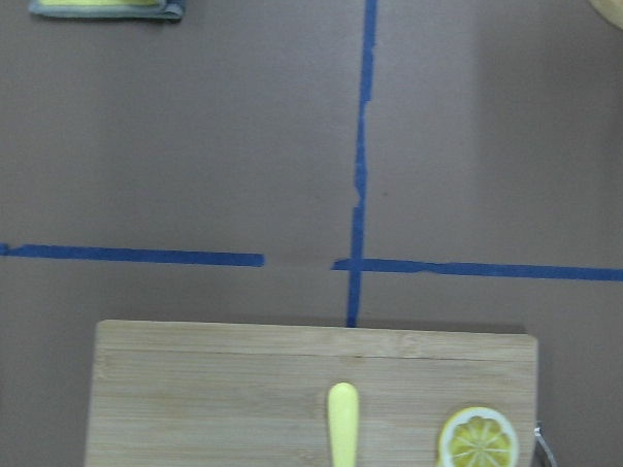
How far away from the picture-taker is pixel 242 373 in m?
0.353

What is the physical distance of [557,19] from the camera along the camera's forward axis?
1.294 ft

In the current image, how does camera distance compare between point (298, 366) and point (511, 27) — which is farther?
point (511, 27)

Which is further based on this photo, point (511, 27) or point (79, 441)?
point (511, 27)

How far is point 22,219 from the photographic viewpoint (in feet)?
1.206

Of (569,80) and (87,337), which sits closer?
(87,337)

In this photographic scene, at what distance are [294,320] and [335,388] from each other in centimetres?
6.0

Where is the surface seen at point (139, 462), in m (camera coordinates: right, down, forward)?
(-0.124, 0.165, 0.346)

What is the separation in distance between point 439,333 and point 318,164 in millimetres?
161

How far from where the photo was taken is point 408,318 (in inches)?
14.81

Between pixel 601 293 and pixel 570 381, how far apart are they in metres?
0.076

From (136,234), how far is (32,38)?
176 millimetres

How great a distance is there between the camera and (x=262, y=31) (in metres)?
0.383

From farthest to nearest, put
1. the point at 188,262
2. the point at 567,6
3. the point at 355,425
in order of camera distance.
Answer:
the point at 567,6, the point at 188,262, the point at 355,425

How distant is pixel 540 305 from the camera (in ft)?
1.251

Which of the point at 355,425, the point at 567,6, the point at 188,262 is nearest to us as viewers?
the point at 355,425

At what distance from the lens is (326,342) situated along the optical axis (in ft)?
1.171

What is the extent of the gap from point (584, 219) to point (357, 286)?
19.4cm

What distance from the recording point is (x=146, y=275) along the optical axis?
14.55 inches

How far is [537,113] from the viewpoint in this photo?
0.389 metres

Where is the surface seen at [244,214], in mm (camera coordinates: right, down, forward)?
(-52, -15, 375)

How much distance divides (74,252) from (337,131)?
0.225 metres

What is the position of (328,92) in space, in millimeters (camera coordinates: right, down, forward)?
(14, -114, 383)
